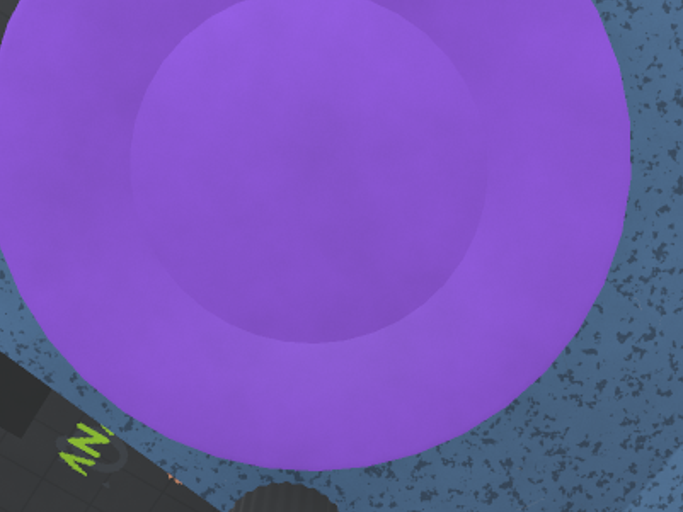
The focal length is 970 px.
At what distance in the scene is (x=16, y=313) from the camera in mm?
418

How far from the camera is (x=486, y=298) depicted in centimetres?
40.3

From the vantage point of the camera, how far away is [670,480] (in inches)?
17.16

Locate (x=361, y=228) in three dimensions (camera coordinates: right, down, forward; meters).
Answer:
(0.008, -0.011, 0.401)

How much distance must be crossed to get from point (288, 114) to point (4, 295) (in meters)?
0.146

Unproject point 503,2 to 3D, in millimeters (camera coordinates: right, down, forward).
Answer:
(61, -95, 367)

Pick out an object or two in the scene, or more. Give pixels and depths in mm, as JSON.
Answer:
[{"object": "plate", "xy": [307, 167], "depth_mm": 394}]

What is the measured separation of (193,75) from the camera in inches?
15.14

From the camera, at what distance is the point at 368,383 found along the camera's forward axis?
413 millimetres

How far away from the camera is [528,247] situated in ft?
1.296

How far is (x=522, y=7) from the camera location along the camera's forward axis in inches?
14.42

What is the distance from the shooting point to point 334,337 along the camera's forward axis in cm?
41.4
